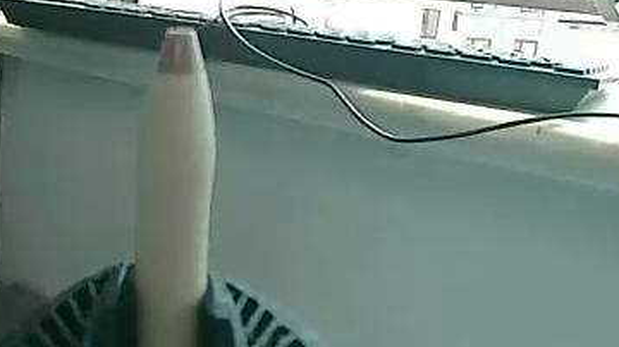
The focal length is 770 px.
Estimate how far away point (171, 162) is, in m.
0.111
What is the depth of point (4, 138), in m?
0.718
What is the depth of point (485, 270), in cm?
44.2
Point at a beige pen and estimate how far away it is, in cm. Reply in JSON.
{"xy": [177, 150], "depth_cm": 11.1}
